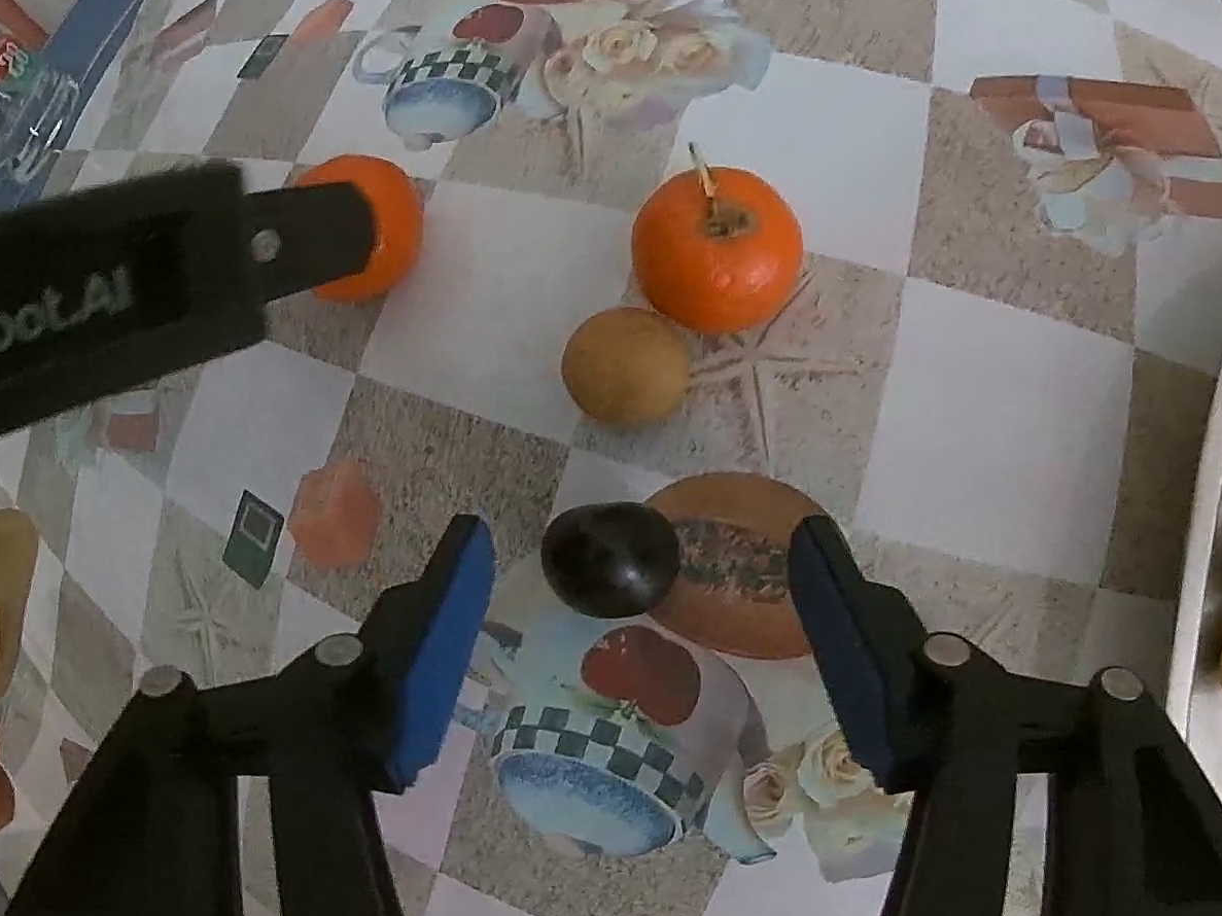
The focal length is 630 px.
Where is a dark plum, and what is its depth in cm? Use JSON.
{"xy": [609, 558], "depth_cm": 11.5}
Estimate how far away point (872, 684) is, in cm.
7.1
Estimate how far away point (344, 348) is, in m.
0.164
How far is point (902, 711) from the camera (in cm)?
6.5
